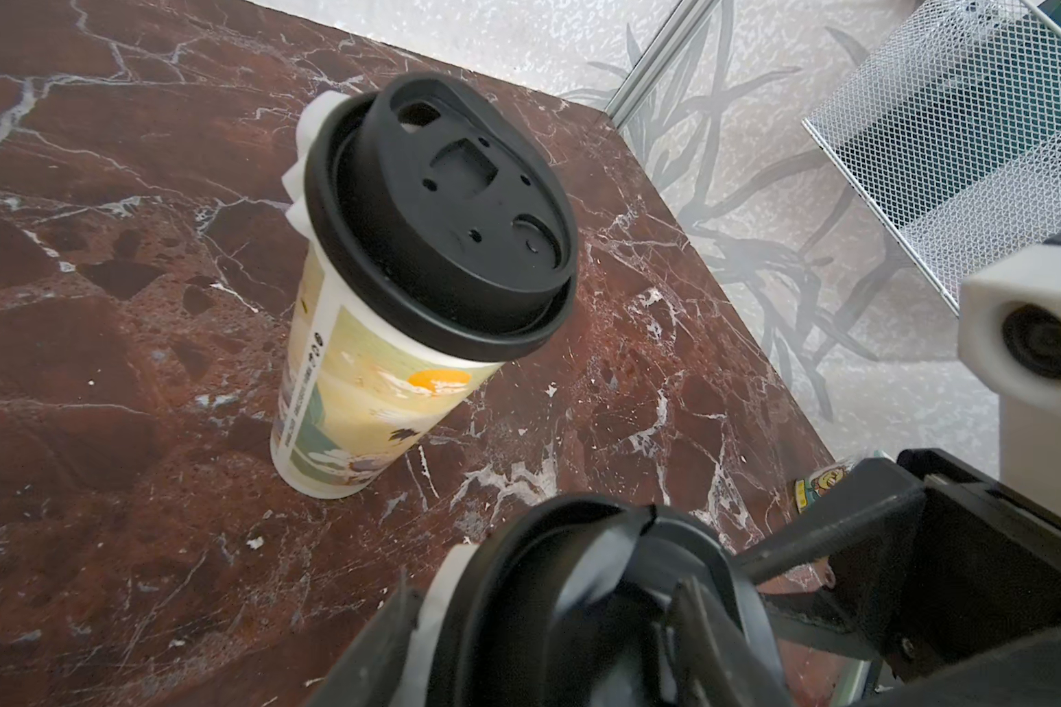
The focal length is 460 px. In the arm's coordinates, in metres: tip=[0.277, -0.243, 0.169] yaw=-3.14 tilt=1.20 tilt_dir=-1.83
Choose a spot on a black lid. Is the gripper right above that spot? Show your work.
Black lid: at (437, 204)
Where the gripper would land: (547, 611)
Error right in the picture ≈ -0.042 m
Error up in the picture ≈ 0.085 m
Picture right, in the arm's axes = (cos(yaw), sin(yaw)) = (cos(-3.14), sin(-3.14)) = (-1.000, -0.002)
Picture up, in the arm's axes = (-sin(yaw), cos(yaw)) = (0.002, -1.000)
Move = error right · picture right + error up · picture up = -0.042 · (-1.000, -0.002) + 0.085 · (0.002, -1.000) = (0.042, -0.085) m
New position = tip + move = (0.277, -0.243) + (0.042, -0.085) = (0.319, -0.328) m
Length of the move = √(0.042² + (-0.085)²) = 0.095 m
Lined up (within 0.02 m)? 0.095 ≥ 0.02, so no
